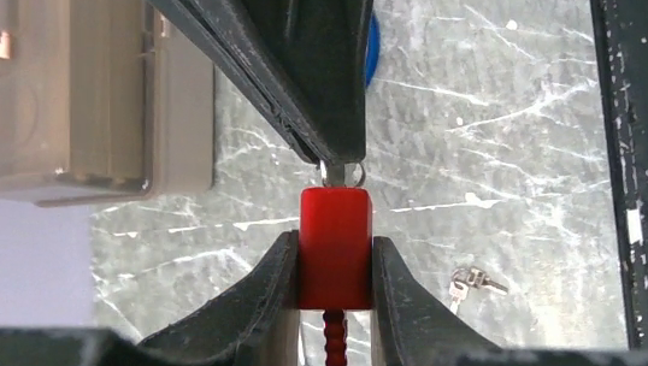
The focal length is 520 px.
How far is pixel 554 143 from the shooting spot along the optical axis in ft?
1.56

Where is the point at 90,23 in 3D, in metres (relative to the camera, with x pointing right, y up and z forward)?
(-0.236, 0.163, 0.548)

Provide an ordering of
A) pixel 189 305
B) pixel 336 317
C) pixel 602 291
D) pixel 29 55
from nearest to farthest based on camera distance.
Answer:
pixel 336 317 < pixel 602 291 < pixel 29 55 < pixel 189 305

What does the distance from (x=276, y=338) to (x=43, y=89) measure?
1.718 feet

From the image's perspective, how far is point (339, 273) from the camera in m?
0.12

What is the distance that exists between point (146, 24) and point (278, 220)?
26.8 cm

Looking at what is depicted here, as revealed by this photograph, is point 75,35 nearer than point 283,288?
No

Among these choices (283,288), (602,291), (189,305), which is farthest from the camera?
(189,305)

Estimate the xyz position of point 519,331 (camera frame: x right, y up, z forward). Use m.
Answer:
(0.187, -0.142, 0.482)

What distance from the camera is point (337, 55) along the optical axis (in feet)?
0.44

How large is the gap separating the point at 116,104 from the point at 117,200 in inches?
4.44

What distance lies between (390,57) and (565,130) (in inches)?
7.88

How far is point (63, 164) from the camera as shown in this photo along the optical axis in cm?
51.8

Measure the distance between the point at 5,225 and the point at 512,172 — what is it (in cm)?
63.3

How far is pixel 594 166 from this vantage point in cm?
45.7

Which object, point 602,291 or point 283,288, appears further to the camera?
point 602,291

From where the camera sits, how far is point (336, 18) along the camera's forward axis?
13.5 centimetres

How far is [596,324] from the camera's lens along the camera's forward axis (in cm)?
44.9

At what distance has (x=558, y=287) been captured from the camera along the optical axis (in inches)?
18.40

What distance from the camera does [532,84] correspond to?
48.8 cm

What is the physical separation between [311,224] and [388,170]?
438mm

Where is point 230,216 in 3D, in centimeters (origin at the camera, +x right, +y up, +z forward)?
(-11.6, -4.2, 66.7)

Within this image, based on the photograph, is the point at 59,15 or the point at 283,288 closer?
the point at 283,288
